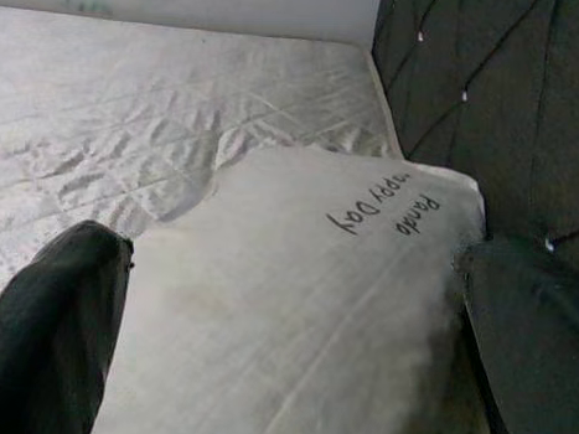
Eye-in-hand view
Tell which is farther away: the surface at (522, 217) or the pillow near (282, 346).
surface at (522, 217)

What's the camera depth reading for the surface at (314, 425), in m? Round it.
0.30

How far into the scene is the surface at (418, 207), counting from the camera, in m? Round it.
0.48

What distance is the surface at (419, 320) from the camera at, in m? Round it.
0.38

